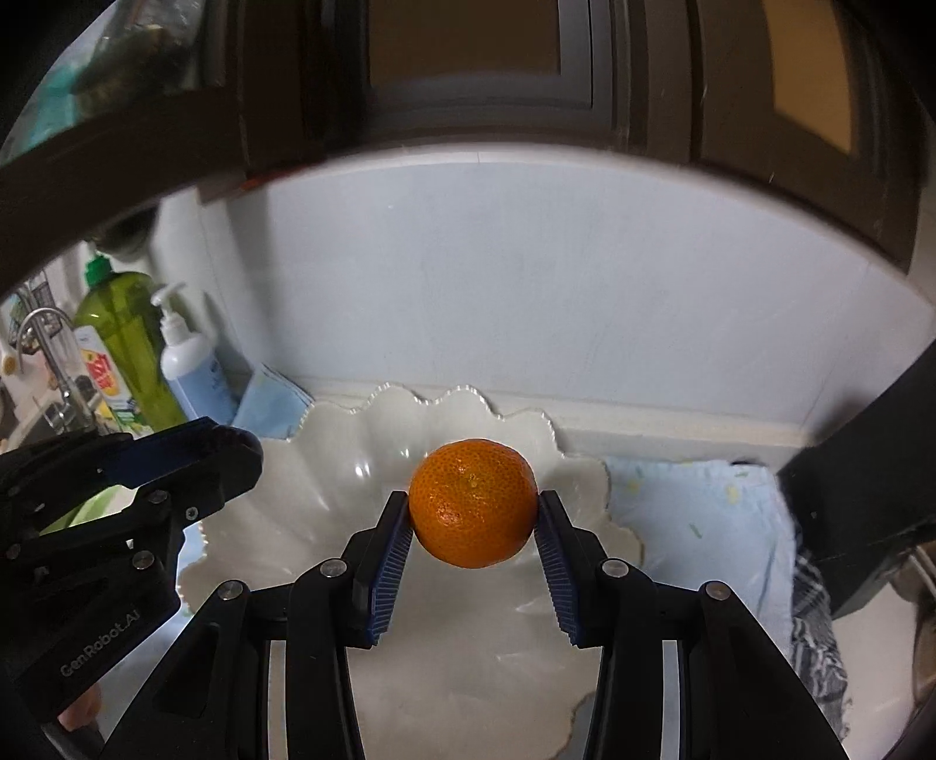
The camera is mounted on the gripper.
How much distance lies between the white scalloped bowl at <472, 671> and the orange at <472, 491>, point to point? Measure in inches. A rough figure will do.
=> 6 in.
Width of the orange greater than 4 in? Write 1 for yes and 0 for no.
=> 0
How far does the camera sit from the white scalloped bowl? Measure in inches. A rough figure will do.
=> 7 in.
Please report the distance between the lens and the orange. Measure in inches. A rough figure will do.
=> 4 in.
